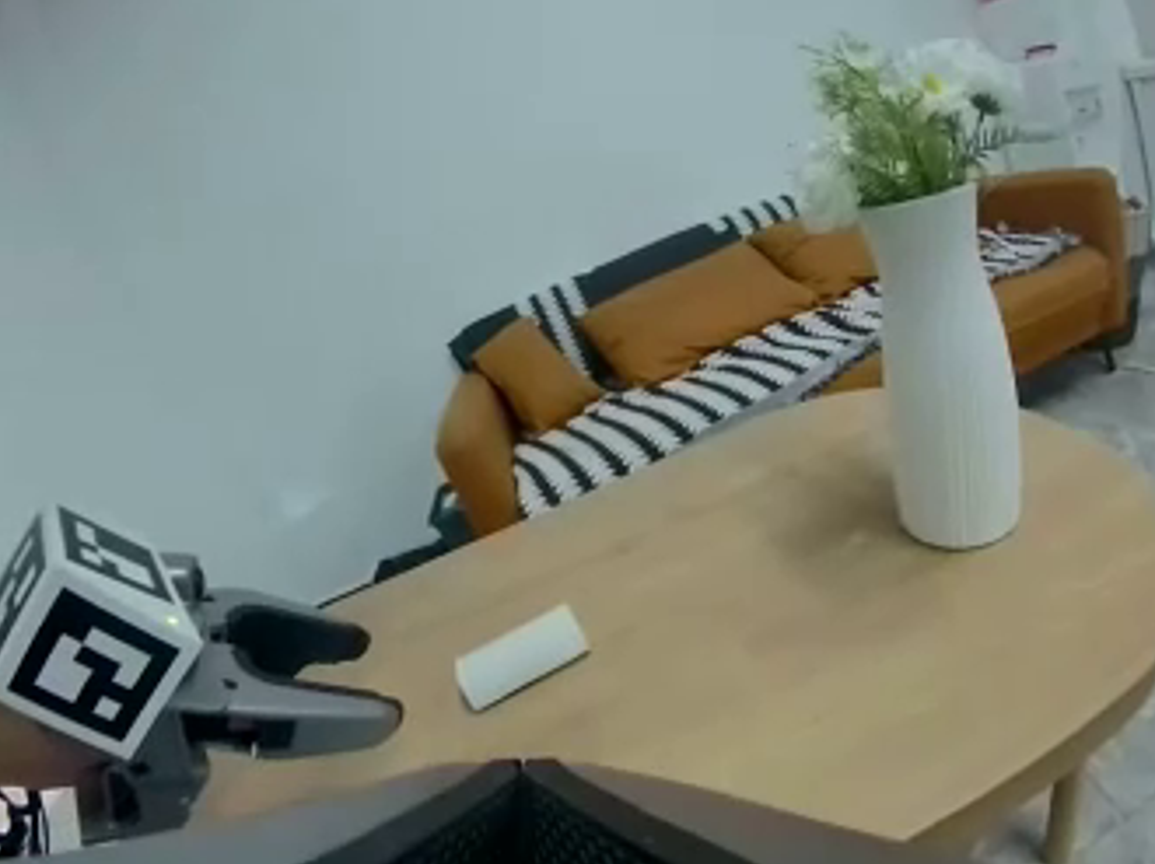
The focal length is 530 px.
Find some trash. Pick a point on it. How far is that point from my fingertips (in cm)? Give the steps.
Where the fingertips would meet: at (489, 758), depth ~ 10.7 cm
Trash: at (516, 659), depth ~ 39.9 cm
Forward = object depth - fingertip depth = 39.9 - 10.7 = 29.2 cm
Right of the fingertips ~ 0.2 cm
Down from the fingertips ~ 6.3 cm
Total distance = sqrt(forward**2 + right**2 + down**2) = sqrt(29.2**2 + 0.2**2 + 6.3**2) = 29.9 cm
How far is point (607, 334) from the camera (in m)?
1.280
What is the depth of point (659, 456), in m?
0.931
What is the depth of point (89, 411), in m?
1.436
